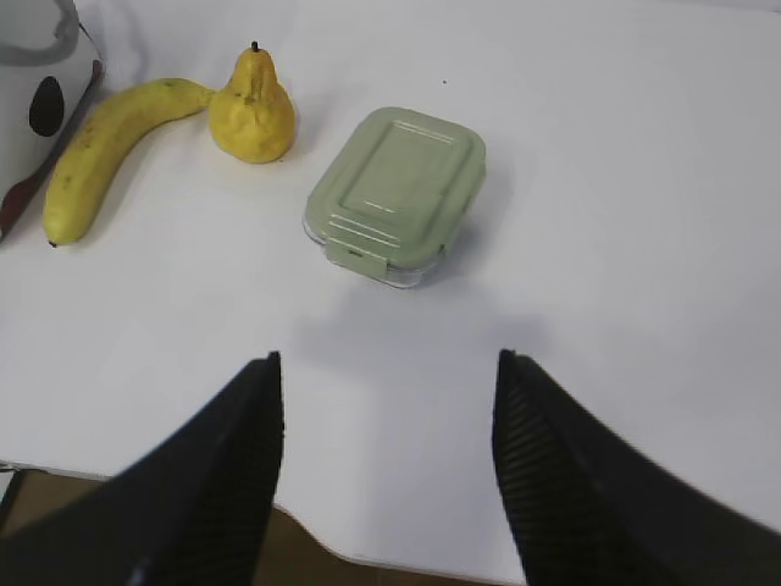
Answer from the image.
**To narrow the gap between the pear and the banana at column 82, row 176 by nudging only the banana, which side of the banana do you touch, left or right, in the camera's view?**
Left.

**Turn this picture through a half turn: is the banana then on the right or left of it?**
Right.

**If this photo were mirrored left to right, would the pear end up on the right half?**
Yes.

